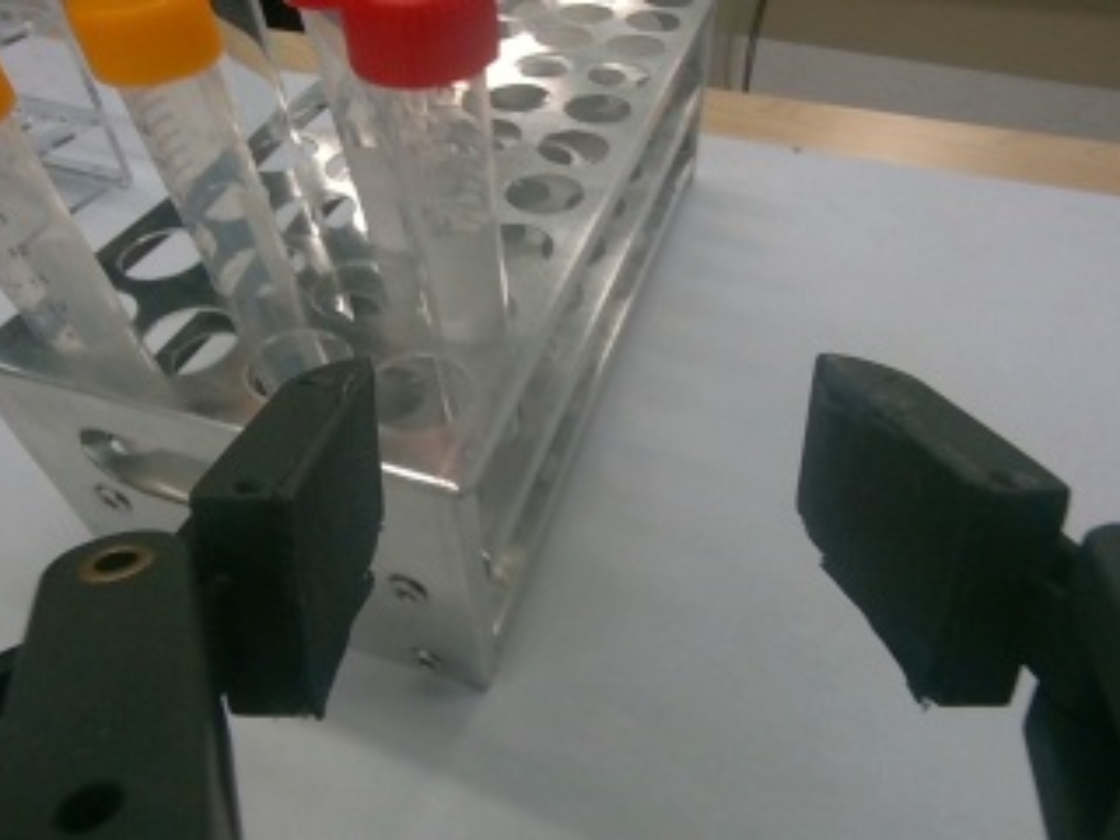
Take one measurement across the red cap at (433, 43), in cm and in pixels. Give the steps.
Physical size ≈ 1.9 cm
Edges: (348, 43), (495, 43)
Apparent size = 495 - 348 = 147 px
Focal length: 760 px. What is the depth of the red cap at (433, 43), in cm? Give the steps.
Depth = focal length * physical size / apparent size = 760 * 1.9 / 147 = 9.8 cm
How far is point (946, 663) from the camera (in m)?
0.08
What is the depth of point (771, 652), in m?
0.18
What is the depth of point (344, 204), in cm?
17.6
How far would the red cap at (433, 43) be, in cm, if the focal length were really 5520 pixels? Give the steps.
Depth = focal length * physical size / apparent size = 5520 * 1.9 / 147 = 71.3 cm
